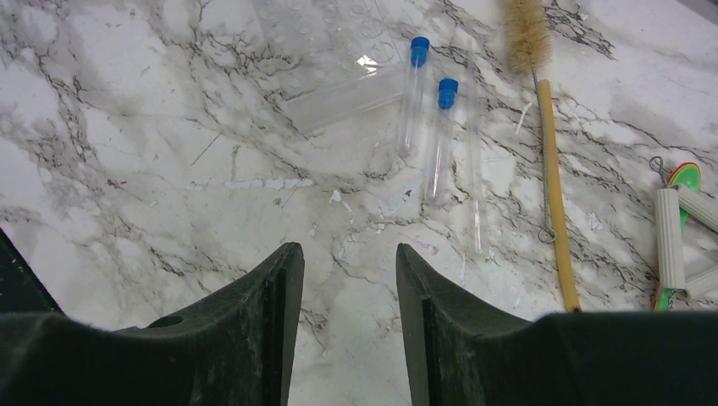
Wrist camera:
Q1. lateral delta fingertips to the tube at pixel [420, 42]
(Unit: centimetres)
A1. From here, 4.6 centimetres to the right.

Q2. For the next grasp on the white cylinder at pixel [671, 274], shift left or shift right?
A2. Right!

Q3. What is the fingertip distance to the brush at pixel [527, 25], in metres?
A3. The gap is 0.199 metres.

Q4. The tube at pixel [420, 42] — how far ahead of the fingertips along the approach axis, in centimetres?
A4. 16.2 centimetres.

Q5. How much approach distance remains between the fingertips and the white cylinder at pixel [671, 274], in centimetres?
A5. It's 1.5 centimetres.

